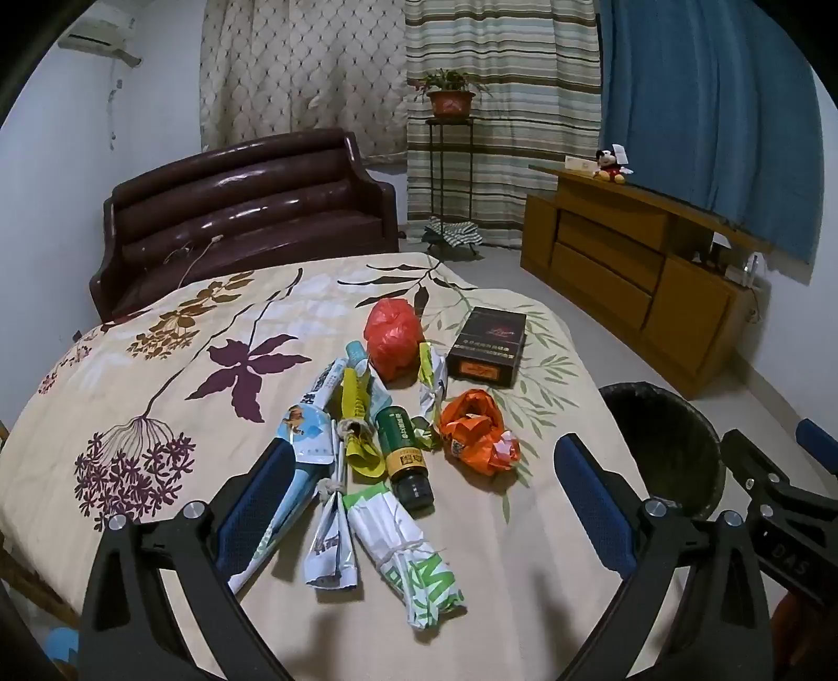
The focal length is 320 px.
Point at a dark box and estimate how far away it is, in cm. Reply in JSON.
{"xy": [487, 348], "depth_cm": 26.6}
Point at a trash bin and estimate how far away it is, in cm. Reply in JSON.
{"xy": [673, 445], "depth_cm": 36.1}
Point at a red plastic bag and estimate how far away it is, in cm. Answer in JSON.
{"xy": [394, 337], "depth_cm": 25.6}
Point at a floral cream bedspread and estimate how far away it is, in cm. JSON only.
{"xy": [170, 398], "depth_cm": 24.0}
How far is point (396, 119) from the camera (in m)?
1.95
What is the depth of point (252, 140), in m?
1.61
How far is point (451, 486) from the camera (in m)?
0.19
